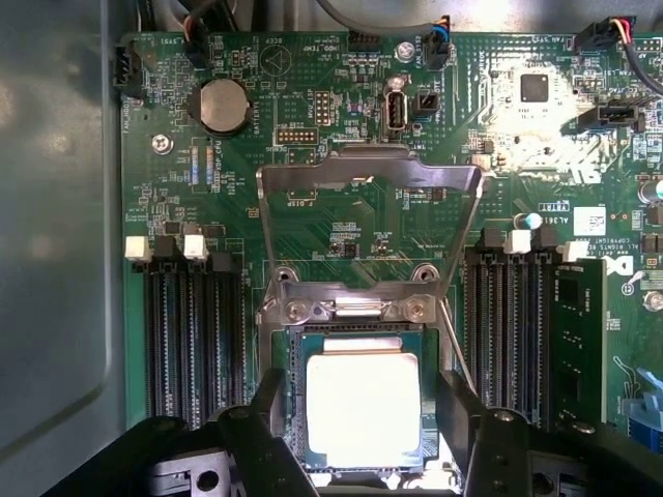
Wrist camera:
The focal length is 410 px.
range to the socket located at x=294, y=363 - 6.2 in
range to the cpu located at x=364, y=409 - 6.0 in
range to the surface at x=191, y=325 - 6.2 in
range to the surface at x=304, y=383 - 6.1 in
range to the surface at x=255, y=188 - 6.3 in
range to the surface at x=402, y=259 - 6.3 in
